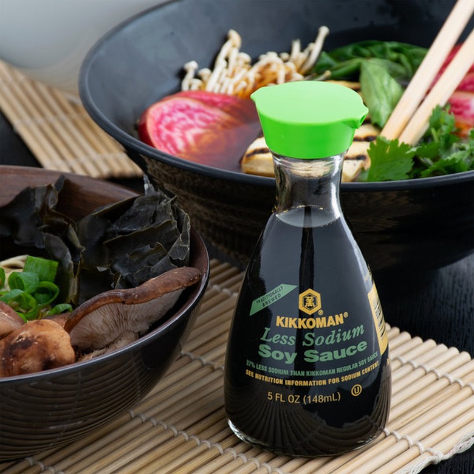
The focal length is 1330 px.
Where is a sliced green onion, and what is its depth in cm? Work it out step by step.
Pixel: (41, 268)
Edges: (25, 261), (55, 273)
Span in the image = √((55 − 25)² + (273 − 261)²) = 32 px
Real span ≈ 1.4 cm
Depth = focal length × real span / span in the image = 1330 × 1.4 / 32 = 58.2 cm
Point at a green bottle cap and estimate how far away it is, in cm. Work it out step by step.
Pixel: (309, 117)
Edges: (259, 115), (362, 120)
Span in the image = √((362 − 259)² + (120 − 115)²) = 103 px
Real span ≈ 3.6 cm
Depth = focal length × real span / span in the image = 1330 × 3.6 / 103 = 46.5 cm
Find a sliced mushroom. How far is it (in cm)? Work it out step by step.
Pixel: (127, 310)
Edges: (70, 338), (200, 274)
Span in the image = √((200 − 70)² + (338 − 274)²) = 145 px
Real span ≈ 5.4 cm
Depth = focal length × real span / span in the image = 1330 × 5.4 / 145 = 49.5 cm
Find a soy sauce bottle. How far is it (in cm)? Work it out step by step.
Pixel: (306, 293)
Edges: (306, 454), (309, 81)
Span in the image = √((309 − 306)² + (454 − 81)²) = 373 px
Real span ≈ 13.6 cm
Depth = focal length × real span / span in the image = 1330 × 13.6 / 373 = 48.5 cm
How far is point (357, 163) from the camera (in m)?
0.600
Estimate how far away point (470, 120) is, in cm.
64.9
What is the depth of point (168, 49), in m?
0.701
